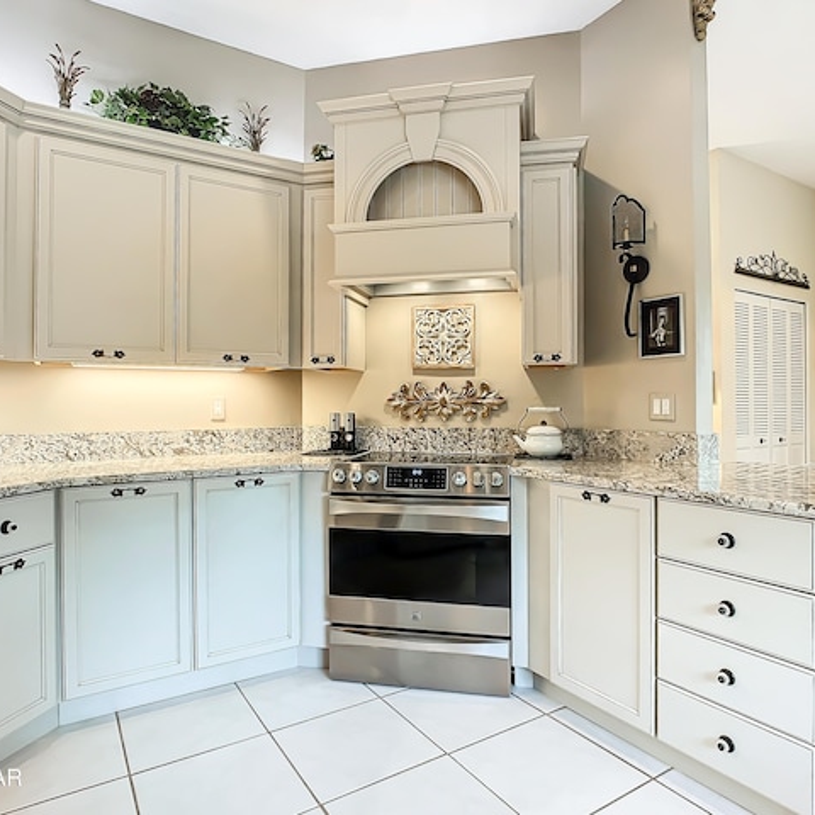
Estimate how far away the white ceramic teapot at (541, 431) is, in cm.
266.0
